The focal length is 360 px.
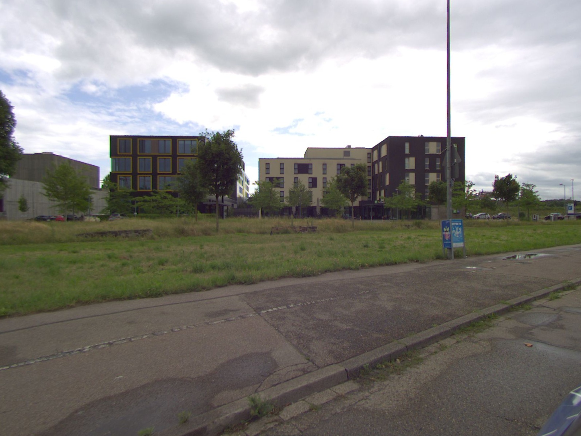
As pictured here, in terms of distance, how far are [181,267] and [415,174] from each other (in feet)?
226

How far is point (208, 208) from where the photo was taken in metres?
74.1

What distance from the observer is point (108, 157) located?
68349 mm

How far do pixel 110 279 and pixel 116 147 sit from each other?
69548 mm

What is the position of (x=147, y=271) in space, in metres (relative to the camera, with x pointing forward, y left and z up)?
(8.69, 3.43, -1.24)

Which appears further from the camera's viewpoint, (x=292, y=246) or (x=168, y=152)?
(x=168, y=152)

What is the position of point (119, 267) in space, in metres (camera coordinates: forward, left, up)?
(9.31, 4.40, -1.22)

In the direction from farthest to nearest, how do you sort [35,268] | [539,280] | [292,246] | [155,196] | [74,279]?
[155,196] → [292,246] → [35,268] → [539,280] → [74,279]

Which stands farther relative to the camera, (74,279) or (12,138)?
(12,138)

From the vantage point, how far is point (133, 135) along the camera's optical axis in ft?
225

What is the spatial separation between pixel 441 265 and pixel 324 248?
4.60m

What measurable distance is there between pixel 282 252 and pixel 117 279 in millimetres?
6065

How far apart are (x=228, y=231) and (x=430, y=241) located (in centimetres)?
1244

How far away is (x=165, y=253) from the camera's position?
41.3 ft

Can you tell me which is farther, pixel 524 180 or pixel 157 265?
pixel 524 180

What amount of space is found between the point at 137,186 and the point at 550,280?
70629mm

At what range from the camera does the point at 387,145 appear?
7348cm

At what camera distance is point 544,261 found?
10.7 metres

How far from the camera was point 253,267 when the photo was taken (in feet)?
28.0

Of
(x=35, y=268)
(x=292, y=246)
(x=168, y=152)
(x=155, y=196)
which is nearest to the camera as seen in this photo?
(x=35, y=268)

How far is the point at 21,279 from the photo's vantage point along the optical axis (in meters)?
7.29

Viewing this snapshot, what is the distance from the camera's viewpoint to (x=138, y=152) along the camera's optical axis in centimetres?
6899

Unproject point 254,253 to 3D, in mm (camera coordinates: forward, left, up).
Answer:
(12536, 1242, -1166)
